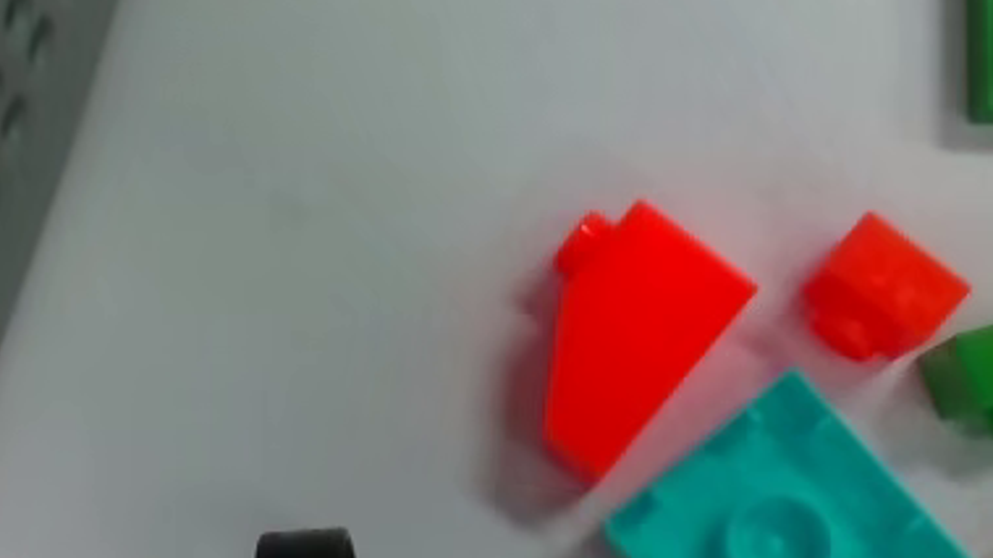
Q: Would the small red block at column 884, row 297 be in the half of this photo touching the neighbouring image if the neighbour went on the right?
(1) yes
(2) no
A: 1
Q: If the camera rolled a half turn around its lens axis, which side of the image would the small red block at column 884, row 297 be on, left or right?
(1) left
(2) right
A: 1
